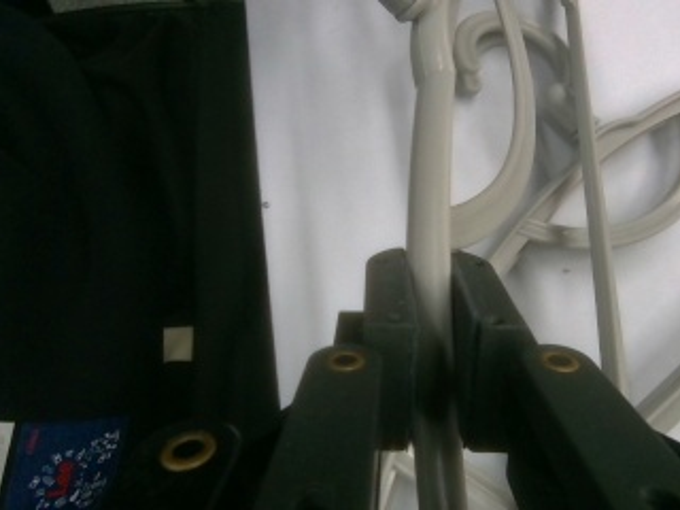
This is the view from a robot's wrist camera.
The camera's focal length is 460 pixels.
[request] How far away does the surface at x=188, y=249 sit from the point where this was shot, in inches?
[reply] 10.6
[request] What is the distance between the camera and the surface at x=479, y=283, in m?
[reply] 0.090
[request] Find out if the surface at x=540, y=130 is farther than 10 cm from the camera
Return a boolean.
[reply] True
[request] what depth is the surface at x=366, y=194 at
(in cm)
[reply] 21.5
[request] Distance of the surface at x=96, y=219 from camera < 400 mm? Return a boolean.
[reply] True
